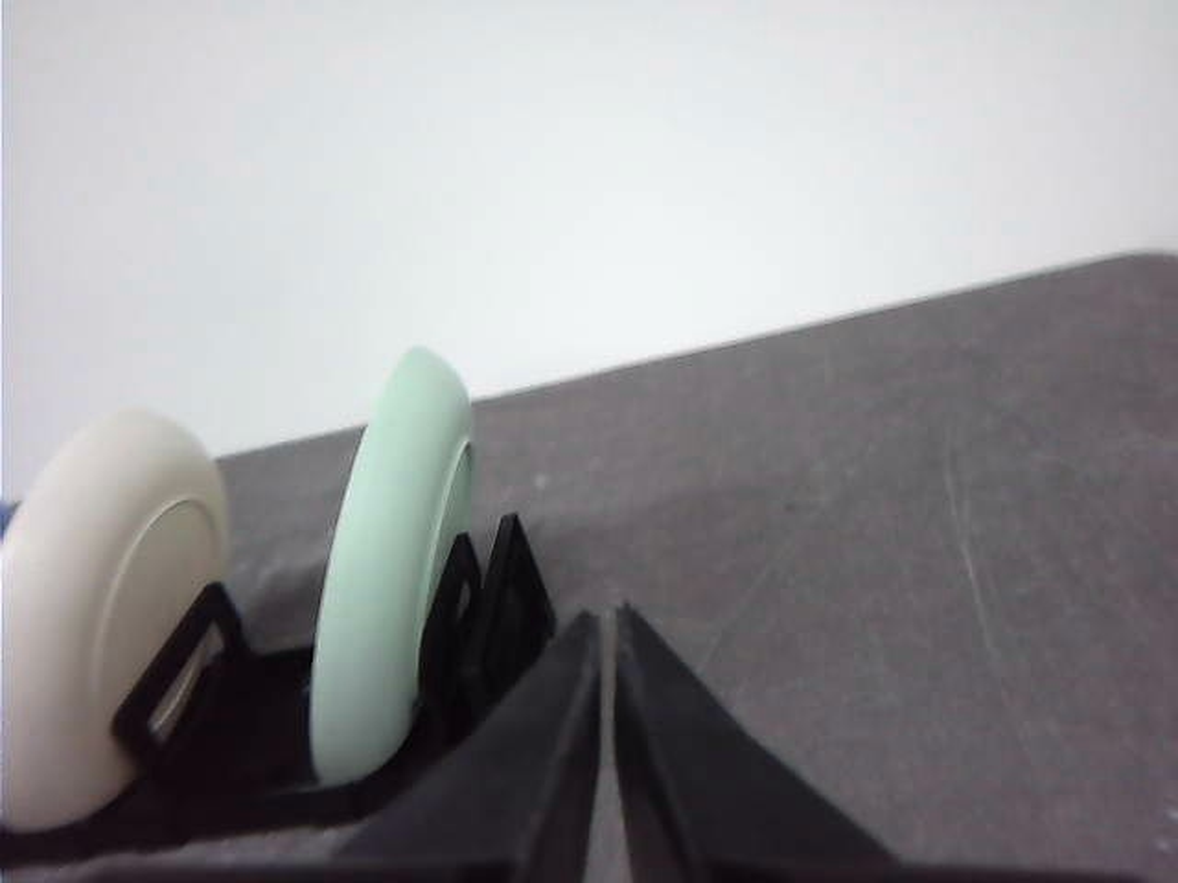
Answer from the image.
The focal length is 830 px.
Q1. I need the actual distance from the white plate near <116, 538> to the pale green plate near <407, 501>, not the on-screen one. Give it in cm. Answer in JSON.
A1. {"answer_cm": 14.4}

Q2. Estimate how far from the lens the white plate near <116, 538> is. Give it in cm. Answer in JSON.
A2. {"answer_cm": 35.7}

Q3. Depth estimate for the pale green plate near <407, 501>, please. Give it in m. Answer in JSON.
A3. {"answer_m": 0.309}

